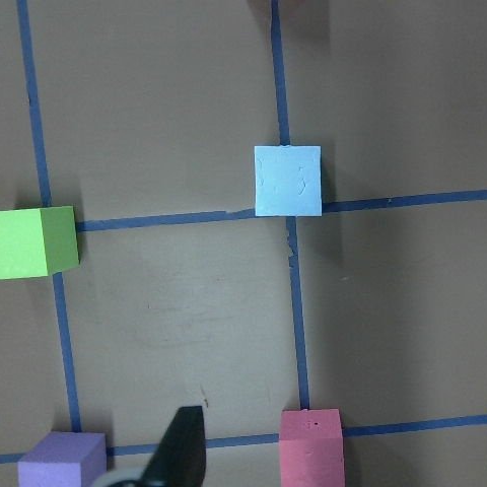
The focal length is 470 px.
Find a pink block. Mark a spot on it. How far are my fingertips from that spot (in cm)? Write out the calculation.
Where the fingertips would meet: at (344, 414), depth ≈ 16.0 cm
Pink block: at (310, 441), depth ≈ 43.7 cm
Ahead = object depth − fingertip depth = 43.7 − 16.0 = 27.7 cm
Right of the fingertips ≈ -1.0 cm
Down from the fingertips ≈ 12.5 cm
Distance = √(ahead² + right² + down²) = √(27.7² + (-1.0)² + 12.5²) = 30.4 cm
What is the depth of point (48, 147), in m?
0.463
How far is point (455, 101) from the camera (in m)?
0.465
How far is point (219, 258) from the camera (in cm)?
47.7
